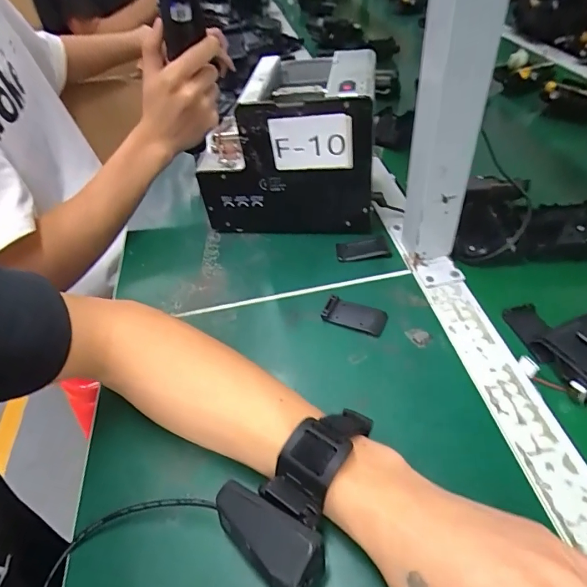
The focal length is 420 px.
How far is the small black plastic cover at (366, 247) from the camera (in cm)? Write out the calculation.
Opposite edges: (336, 253), (388, 245)
Actual size ≈ 5.6 cm
Size in the image = √((388 - 336)² + (253 - 245)²) = 53 px
Depth = focal length × actual size / size in the image = 420 × 5.6 / 53 = 44.4 cm
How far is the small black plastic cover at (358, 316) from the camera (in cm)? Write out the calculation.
Opposite edges: (324, 306), (385, 326)
Actual size ≈ 5.8 cm
Size in the image = √((385 - 324)² + (326 - 306)²) = 64 px
Depth = focal length × actual size / size in the image = 420 × 5.8 / 64 = 38.1 cm
